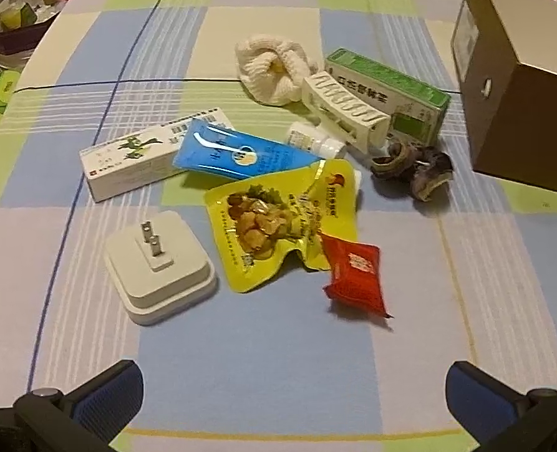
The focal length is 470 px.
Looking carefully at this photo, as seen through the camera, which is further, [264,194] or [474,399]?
[264,194]

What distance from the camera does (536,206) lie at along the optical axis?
1.225ft

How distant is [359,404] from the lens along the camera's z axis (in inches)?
10.33

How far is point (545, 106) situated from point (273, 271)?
25.2cm

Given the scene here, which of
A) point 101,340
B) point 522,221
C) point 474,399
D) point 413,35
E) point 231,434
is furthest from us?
point 413,35

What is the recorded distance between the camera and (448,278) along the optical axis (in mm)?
321

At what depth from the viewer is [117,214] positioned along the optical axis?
1.127ft

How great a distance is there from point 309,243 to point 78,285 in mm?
165

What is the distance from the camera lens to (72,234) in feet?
1.084

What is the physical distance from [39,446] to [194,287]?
21.6 centimetres

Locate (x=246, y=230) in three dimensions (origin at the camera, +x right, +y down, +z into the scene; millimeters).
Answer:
(-22, 3, 318)

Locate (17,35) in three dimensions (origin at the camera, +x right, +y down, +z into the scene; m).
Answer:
(-0.659, -0.487, 0.972)

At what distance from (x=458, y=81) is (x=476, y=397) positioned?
45.8 cm

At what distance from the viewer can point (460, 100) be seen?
0.464 meters

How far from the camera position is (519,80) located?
0.313m

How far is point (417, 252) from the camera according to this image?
33.5 centimetres

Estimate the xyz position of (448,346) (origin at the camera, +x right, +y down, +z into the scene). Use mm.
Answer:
(112, 79, 287)

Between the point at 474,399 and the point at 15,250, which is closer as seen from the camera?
the point at 474,399

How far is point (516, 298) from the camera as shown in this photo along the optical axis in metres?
0.313

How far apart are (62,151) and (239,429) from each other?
0.945 feet

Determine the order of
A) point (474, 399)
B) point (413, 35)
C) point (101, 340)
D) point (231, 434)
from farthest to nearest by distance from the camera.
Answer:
point (413, 35) → point (101, 340) → point (231, 434) → point (474, 399)

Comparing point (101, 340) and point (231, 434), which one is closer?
point (231, 434)

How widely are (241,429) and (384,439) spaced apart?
84 mm
